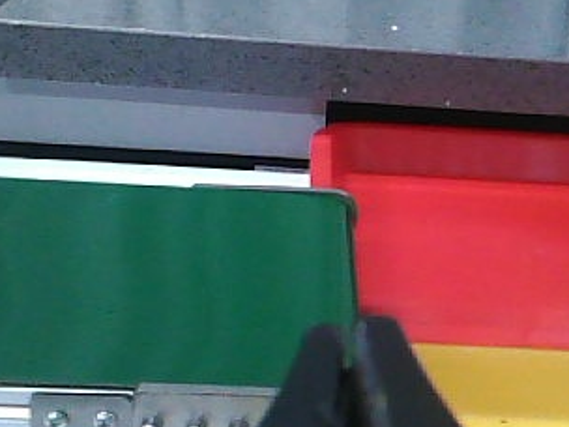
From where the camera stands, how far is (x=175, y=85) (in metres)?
0.600

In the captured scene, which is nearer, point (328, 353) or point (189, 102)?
point (328, 353)

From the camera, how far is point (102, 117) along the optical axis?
2.052 feet

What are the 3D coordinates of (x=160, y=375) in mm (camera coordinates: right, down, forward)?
(-41, 54, 319)

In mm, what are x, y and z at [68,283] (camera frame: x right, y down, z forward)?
(-83, 27, 368)

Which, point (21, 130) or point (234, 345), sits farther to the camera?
point (21, 130)

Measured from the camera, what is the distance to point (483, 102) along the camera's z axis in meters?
0.591

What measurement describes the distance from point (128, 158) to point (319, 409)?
0.565m

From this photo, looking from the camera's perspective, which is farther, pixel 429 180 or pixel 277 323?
pixel 429 180

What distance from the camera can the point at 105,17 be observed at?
1.993ft

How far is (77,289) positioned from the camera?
36.4cm

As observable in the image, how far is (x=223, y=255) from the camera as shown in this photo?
1.285ft

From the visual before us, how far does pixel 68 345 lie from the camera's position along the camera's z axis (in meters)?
0.332

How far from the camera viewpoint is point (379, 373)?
0.098 metres

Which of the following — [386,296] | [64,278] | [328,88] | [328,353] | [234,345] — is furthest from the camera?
[328,88]

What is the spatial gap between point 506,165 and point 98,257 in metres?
0.326

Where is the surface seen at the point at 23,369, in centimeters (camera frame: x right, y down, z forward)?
(-8.6, 5.1, 32.0)

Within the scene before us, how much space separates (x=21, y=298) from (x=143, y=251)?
0.180ft

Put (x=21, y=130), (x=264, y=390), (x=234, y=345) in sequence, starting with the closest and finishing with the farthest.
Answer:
(x=264, y=390), (x=234, y=345), (x=21, y=130)

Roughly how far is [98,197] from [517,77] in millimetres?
289

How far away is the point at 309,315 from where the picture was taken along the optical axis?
1.162 feet

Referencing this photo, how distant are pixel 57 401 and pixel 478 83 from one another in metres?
0.366

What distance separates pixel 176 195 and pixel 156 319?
102 mm
